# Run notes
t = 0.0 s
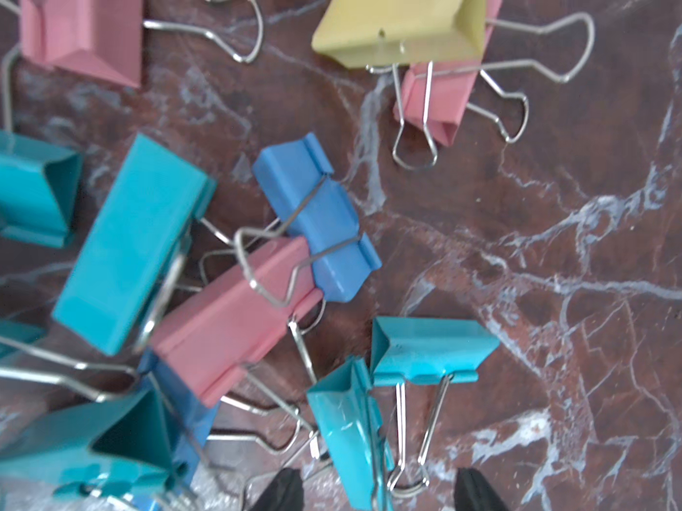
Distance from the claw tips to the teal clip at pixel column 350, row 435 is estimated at 0.024 m.
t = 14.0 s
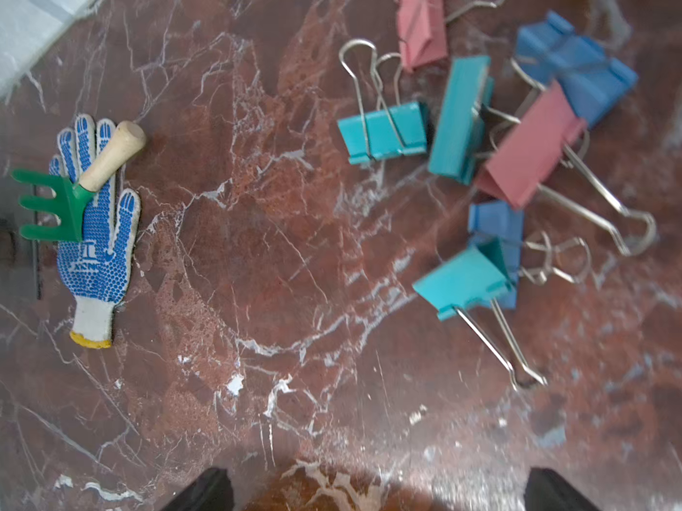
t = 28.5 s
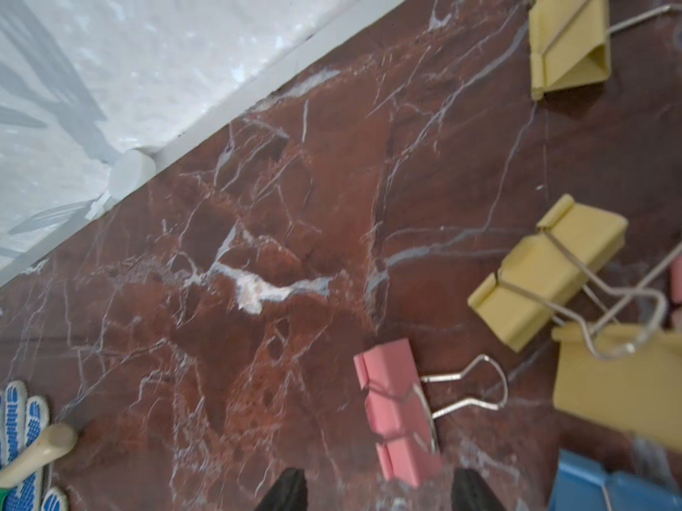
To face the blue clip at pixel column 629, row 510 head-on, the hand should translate 0.080 m to the right and 0.017 m down.
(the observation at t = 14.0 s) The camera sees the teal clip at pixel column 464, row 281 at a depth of 0.164 m.
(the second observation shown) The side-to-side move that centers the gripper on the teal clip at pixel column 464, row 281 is 0.042 m to the right.
